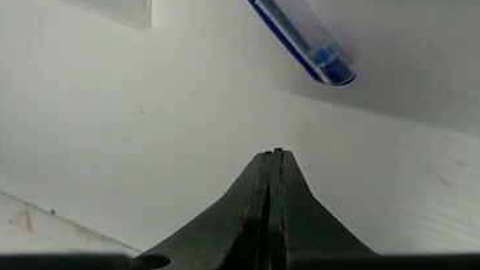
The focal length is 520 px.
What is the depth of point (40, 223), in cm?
29.9
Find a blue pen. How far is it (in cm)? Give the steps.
Position in the image: (280, 5)
Opposite edges: (272, 30), (306, 4)
Apparent span = √((306 − 272)² + (30 − 4)²) = 43 px
Actual span ≈ 1.3 cm
Depth = focal length × actual span ÷ apparent span = 520 × 1.3 ÷ 43 = 15.7 cm
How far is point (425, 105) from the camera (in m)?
0.151
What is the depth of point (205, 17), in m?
0.169
